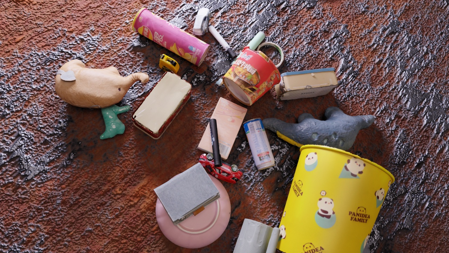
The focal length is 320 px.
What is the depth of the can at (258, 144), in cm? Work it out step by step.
Edges: (251, 119), (267, 168)
Real size ≈ 13.9 cm
Apparent size = √((267 - 251)² + (168 - 119)²) = 52 px
Depth = focal length × real size / apparent size = 320 × 13.9 / 52 = 85.5 cm
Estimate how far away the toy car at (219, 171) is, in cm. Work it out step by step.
Edges: (198, 159), (240, 178)
Real size ≈ 11.9 cm
Apparent size = √((240 - 198)² + (178 - 159)²) = 46 px
Depth = focal length × real size / apparent size = 320 × 11.9 / 46 = 82.8 cm
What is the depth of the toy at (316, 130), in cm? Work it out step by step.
Edges: (262, 119), (366, 127)
Real size ≈ 29.3 cm
Apparent size = √((366 - 262)² + (127 - 119)²) = 104 px
Depth = focal length × real size / apparent size = 320 × 29.3 / 104 = 90.2 cm
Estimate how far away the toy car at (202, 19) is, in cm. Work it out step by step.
Edges: (203, 7), (199, 35)
Real size ≈ 8.2 cm
Apparent size = √((203 - 199)² + (35 - 7)²) = 28 px
Depth = focal length × real size / apparent size = 320 × 8.2 / 28 = 93.7 cm
